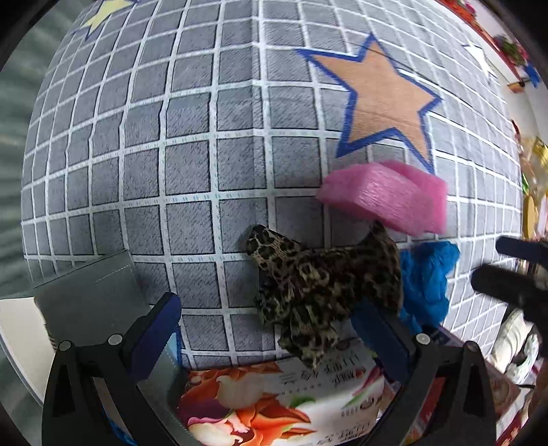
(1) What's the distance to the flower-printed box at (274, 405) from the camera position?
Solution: 4.2 inches
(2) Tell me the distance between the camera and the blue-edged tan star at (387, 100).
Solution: 5.3 inches
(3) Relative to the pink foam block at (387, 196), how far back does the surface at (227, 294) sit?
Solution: 2.6 inches
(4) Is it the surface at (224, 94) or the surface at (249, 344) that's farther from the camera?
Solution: the surface at (249, 344)
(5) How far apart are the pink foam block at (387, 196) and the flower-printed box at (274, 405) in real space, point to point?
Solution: 5.6 inches
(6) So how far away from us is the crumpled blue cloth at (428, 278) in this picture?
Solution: 4.9 inches
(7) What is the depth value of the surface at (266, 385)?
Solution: 5.0 inches
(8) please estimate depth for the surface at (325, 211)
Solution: 5.7 inches
